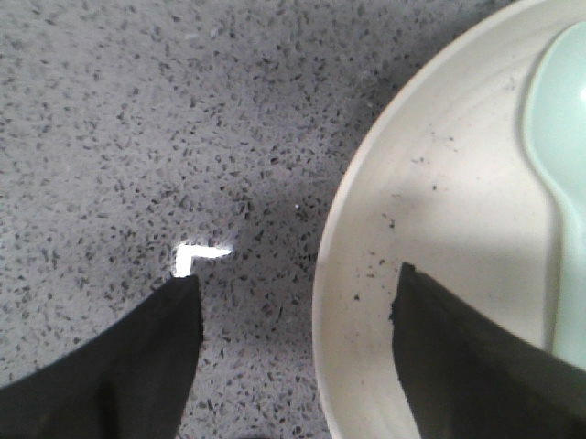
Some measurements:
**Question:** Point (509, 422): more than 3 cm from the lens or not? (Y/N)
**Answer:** Y

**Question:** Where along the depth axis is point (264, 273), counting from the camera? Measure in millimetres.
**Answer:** Close to 159 mm.

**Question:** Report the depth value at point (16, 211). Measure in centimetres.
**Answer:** 16.5 cm from the camera.

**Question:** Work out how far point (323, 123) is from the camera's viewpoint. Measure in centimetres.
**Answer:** Its depth is about 15.6 cm.

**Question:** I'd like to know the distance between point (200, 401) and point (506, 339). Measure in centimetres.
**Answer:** ~11.8 cm

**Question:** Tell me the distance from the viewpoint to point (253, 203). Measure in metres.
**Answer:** The depth is 0.159 m.

